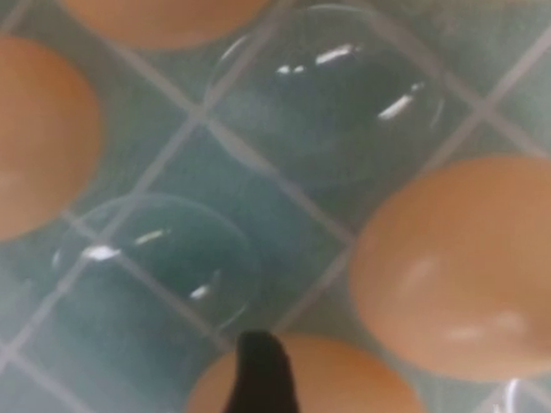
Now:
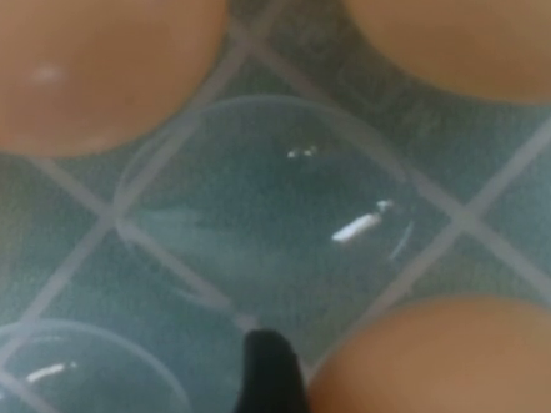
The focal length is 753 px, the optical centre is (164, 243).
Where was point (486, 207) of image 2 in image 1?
[501, 99]
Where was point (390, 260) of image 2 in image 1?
[423, 143]
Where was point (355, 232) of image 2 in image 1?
[395, 119]
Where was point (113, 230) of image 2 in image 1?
[201, 124]
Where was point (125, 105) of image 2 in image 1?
[226, 2]
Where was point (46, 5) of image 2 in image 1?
out of view
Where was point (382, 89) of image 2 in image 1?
[418, 3]
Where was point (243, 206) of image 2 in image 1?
[305, 101]
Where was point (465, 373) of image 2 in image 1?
[478, 201]
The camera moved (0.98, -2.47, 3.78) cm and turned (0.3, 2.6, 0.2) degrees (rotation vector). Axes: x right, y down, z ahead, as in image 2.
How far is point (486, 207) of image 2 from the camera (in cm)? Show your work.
In image 1: (501, 99)
Lens distortion: small
With the camera's turn undone = (501, 99) rotated by (-0.3, -2.6, -0.2) degrees = (460, 105)
Shift in y = 105 - 207 = -102 px
Pixels from centre = 105 - 243 = -138 px
Depth = (focal length × move down - pixels from centre × move ahead) / shift = (753 × (-2.47) - (-138) × 3.78) / (-102) = (-1859.91 - (-521.64)) / (-102) = -1338.27 / (-102) = 13.1 cm
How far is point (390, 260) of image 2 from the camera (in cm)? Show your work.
In image 1: (423, 143)
Lens distortion: small
With the camera's turn undone = (423, 143) rotated by (-0.3, -2.6, -0.2) degrees = (385, 148)
Shift in y = 148 - 260 = -112 px
Pixels from centre = 148 - 243 = -95 px
Depth = (focal length × move down - pixels from centre × move ahead) / shift = (753 × (-2.47) - (-95) × 3.78) / (-112) = (-1859.91 - (-359.1)) / (-112) = -1500.81 / (-112) = 13.4 cm
